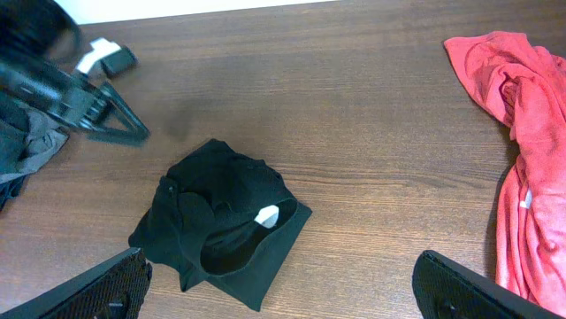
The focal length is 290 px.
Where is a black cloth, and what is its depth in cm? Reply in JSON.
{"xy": [199, 235], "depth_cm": 34.5}
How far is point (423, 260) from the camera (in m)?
0.091
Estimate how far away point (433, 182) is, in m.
0.402
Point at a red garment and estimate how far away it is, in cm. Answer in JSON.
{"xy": [511, 74], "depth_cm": 41.0}
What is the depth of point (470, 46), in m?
0.484
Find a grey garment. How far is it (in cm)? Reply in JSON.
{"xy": [46, 138], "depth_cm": 52.7}
